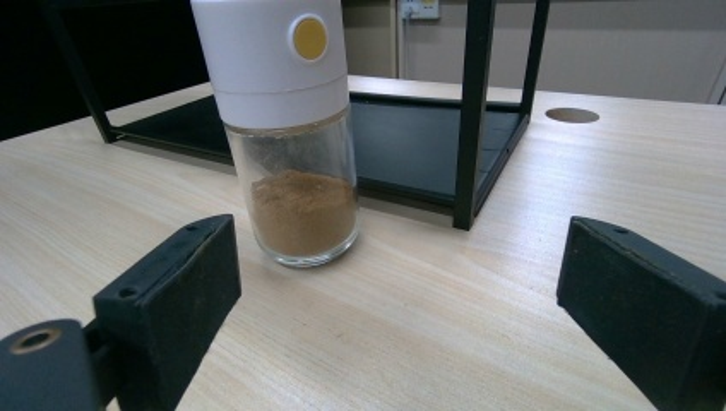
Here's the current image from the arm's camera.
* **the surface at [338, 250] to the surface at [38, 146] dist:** 17.1 inches
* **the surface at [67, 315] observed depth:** 7.7 inches
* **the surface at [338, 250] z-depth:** 8.4 inches
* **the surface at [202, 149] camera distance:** 13.7 inches
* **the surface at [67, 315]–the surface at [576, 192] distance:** 12.8 inches
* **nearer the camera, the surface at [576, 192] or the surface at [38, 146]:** the surface at [576, 192]
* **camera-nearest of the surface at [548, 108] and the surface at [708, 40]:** the surface at [548, 108]
